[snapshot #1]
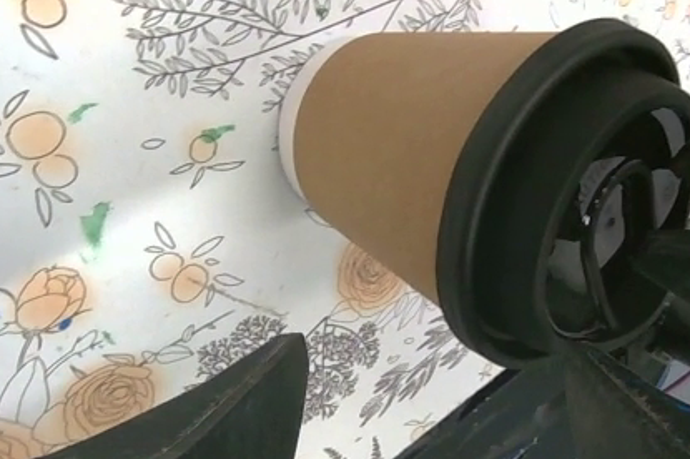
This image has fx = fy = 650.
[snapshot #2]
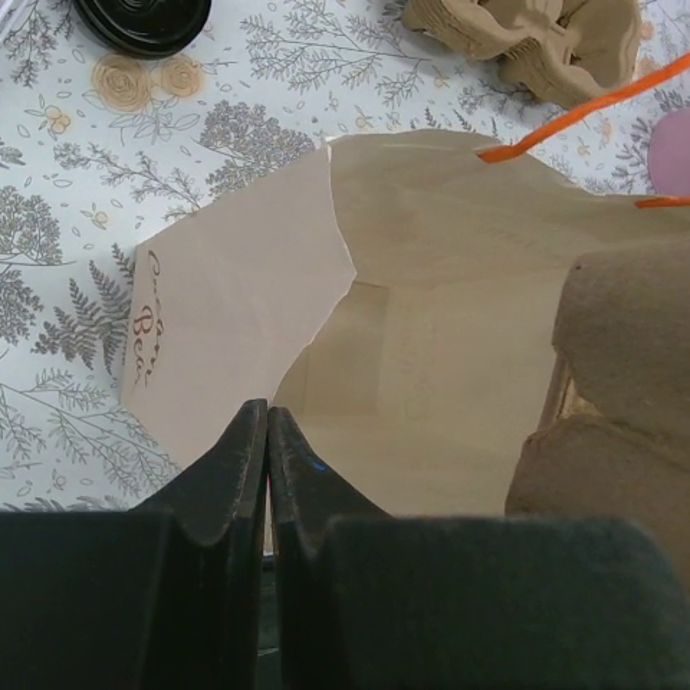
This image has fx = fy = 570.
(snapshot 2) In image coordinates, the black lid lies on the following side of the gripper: left.
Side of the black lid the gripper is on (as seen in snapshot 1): left
